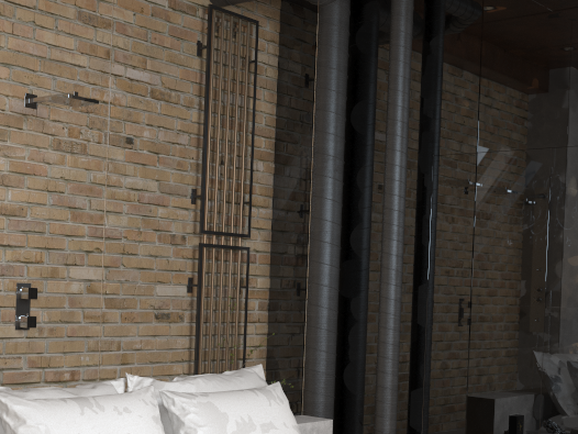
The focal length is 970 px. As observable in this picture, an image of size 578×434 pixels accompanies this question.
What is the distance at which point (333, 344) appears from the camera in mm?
6024

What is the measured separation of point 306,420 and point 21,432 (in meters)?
2.06

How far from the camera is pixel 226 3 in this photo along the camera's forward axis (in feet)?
15.8

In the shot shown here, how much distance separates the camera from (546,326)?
17.4ft

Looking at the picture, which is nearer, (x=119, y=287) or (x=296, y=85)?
(x=119, y=287)

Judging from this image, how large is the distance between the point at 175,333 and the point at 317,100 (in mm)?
2188

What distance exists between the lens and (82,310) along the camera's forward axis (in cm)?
409

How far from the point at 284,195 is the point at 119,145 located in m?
1.13

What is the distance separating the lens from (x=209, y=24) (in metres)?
4.71

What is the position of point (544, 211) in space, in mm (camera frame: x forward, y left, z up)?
(5380, -1399, 27)

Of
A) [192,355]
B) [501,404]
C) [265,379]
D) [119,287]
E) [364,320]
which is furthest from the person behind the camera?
[364,320]

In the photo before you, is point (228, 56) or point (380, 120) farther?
point (380, 120)

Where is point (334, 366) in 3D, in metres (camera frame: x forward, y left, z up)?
(6.03, -0.28, -0.93)

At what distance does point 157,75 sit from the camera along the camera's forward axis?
4451 mm

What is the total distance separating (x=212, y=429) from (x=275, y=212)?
1510mm

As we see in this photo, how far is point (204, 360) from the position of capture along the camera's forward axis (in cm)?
464

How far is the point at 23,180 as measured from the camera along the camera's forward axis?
3884 mm

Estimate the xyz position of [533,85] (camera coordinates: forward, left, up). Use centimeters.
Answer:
(549, -135, 73)

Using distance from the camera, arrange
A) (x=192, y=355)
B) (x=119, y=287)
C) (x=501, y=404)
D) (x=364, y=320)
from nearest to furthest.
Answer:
(x=119, y=287) → (x=192, y=355) → (x=501, y=404) → (x=364, y=320)

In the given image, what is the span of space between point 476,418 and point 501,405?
178 mm

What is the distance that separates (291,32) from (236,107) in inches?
23.7

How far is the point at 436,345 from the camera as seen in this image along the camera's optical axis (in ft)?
18.8
